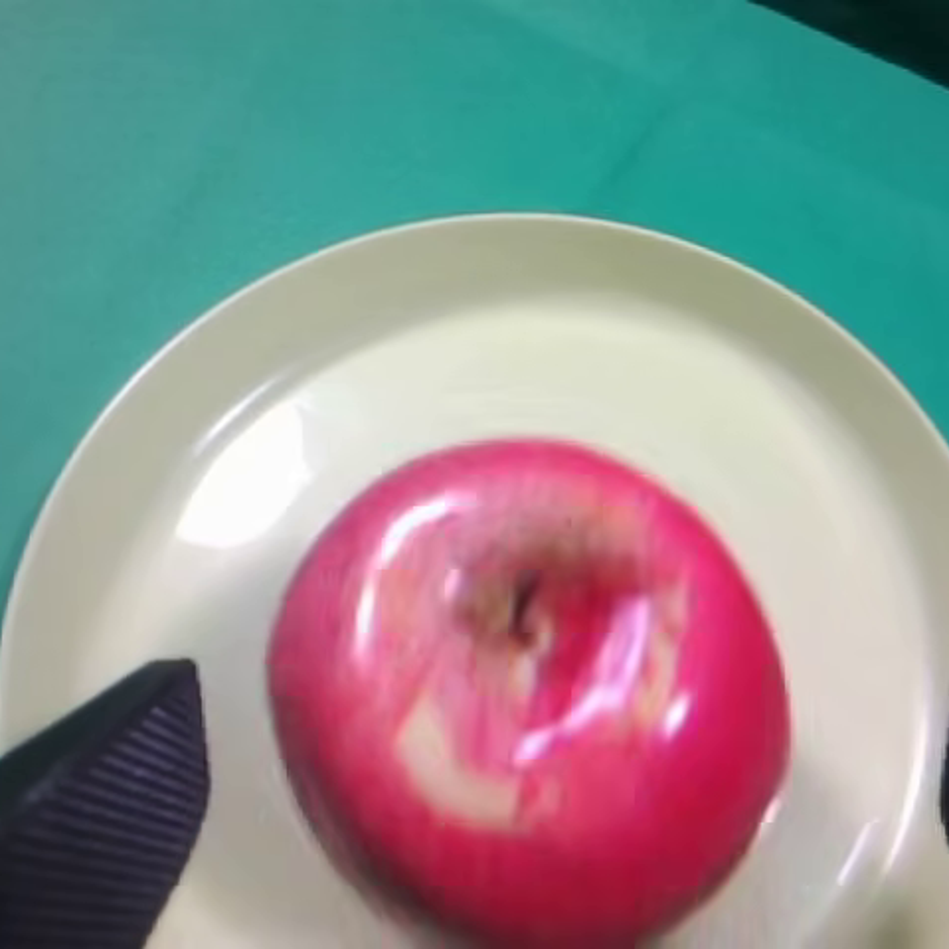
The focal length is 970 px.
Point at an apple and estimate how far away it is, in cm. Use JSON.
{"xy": [528, 689], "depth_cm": 12.7}
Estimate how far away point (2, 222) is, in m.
0.253
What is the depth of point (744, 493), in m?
0.216
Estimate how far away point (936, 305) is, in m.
0.249
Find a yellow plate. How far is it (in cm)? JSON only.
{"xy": [809, 455], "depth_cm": 21.9}
